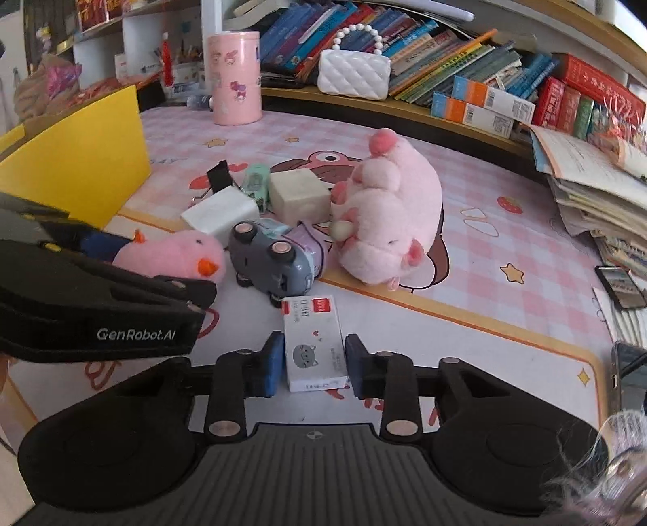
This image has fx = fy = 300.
Report the depth value at the small white staple box seen at (313, 344). Report lengths in mm. A rough figure will do.
140 mm

Estimate depth: the point at (119, 178). Report lengths in mm. A rough figure will do.
265 mm

Between the point at (139, 207) and the point at (135, 323), which is further from where the shot was taken?
the point at (139, 207)

For this image, determine the depth of the point at (134, 187). Report lengths in mm. A rough figure will do.
301 mm

Estimate the distance between the camera and the point at (464, 351). Report lengths in mm. A rough figure will do.
173 mm

How much distance separates the camera from the point at (97, 103) in mm? A rough figure will do.
201 mm

Estimate the camera's range to the point at (508, 351). Report lengths in mm. A rough figure will do.
172 mm

